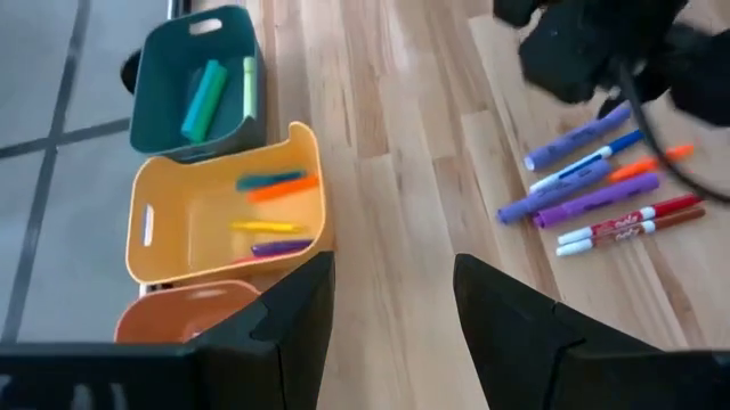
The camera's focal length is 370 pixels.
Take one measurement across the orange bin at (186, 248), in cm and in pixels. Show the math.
Actual size ≈ 20.5 cm
Edges: (129, 223), (324, 191)
Apparent size = √((324 − 129)² + (223 − 191)²) = 198 px
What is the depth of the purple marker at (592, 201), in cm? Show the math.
Actual size ≈ 12.1 cm
Edges: (535, 222), (657, 178)
Apparent size = √((657 − 535)² + (222 − 178)²) = 130 px
Depth = focal length × actual size / apparent size = 370 × 12.1 / 130 = 34.4 cm
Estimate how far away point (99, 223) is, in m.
1.54
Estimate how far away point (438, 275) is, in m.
0.38
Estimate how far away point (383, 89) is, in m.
0.47
